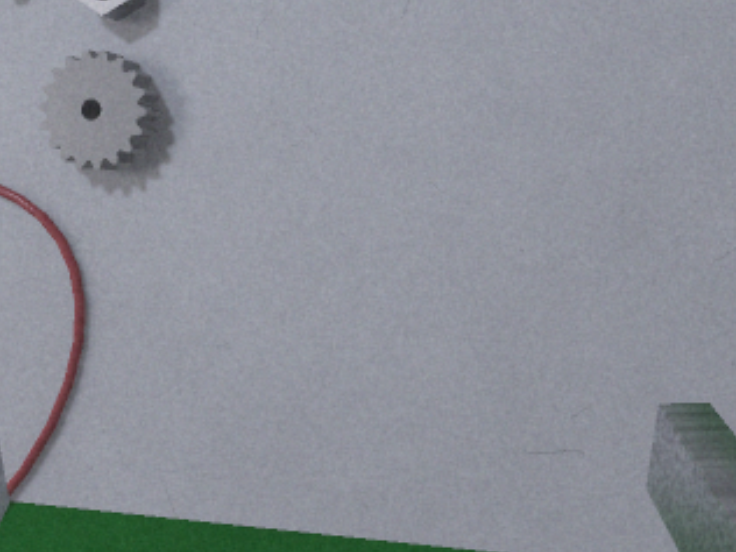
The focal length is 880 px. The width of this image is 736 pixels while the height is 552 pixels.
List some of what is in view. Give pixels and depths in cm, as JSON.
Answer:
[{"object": "gear", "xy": [98, 110], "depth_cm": 37.2}]

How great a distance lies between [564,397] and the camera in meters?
0.340

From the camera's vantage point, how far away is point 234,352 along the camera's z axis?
0.369 m

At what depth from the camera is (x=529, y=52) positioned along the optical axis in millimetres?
330

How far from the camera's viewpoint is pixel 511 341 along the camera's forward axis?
1.122 ft

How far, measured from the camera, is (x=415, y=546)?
1.178ft

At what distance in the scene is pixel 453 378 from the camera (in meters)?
0.349
